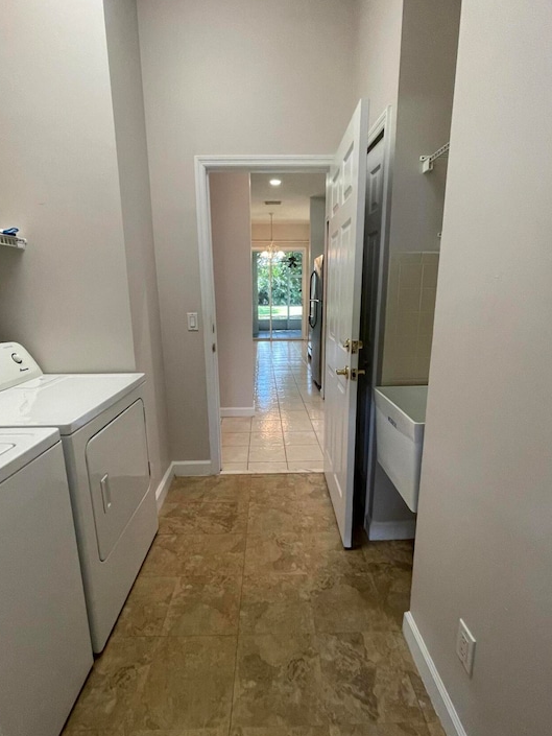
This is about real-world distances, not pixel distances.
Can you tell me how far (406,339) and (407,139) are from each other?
871mm

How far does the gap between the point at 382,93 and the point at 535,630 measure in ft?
6.55

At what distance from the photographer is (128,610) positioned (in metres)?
1.47

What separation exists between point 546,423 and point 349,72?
7.68 ft

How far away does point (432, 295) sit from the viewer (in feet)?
5.53

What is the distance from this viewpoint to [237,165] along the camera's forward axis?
215cm

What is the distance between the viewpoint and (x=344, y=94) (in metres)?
2.12

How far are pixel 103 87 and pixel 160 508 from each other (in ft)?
7.28

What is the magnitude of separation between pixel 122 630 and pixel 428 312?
6.32 feet

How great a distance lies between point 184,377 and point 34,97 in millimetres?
1610

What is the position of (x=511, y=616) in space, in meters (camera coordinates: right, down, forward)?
(0.52, 0.55, 0.78)

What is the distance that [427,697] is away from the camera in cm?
116

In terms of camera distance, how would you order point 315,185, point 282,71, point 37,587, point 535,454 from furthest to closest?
point 315,185
point 282,71
point 37,587
point 535,454

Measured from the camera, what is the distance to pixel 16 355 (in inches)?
64.7

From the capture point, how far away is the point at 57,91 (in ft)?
5.08

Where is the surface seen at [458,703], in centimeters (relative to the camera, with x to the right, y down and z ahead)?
(52, 96, 100)

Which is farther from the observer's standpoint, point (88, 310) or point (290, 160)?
point (290, 160)

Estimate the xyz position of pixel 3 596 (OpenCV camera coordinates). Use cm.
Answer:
(-67, 56, 83)

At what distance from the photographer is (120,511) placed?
56.5 inches

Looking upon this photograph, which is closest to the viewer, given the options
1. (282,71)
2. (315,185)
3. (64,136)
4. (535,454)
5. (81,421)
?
(535,454)

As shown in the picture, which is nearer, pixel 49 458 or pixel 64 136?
pixel 49 458

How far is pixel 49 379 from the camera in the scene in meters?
1.67

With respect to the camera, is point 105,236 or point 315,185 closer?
point 105,236
